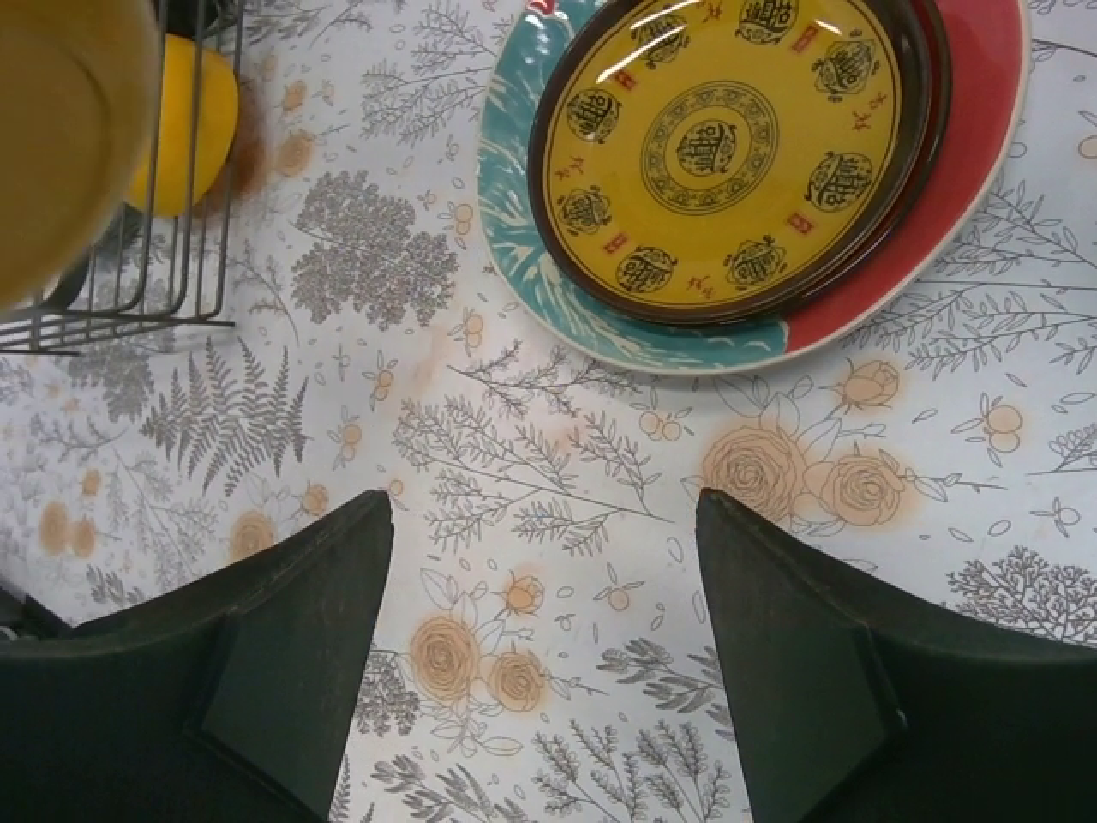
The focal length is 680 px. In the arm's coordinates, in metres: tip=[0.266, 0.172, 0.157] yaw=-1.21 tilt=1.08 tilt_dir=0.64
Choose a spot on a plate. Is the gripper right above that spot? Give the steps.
Plate: pixel (722, 150)
Going straight down, the gripper lands at: (708, 510)
Gap right in the picture ~ 0.018 m
Gap up in the picture ~ 0.139 m
Picture right, in the arm's axes = (cos(yaw), sin(yaw)) = (cos(-1.21), sin(-1.21)) = (0.353, -0.936)
Picture up, in the arm's axes = (-sin(yaw), cos(yaw)) = (0.936, 0.353)
Move = gap right * picture right + gap up * picture up = 0.018 * (0.353, -0.936) + 0.139 * (0.936, 0.353) = (0.136, 0.032) m
New position = tip + move = (0.266, 0.172) + (0.136, 0.032) = (0.402, 0.204) m
Distance to move = sqrt(0.136**2 + 0.032**2) = 0.140 m
Lined up (within 0.02 m)? 0.140 >= 0.02, so no
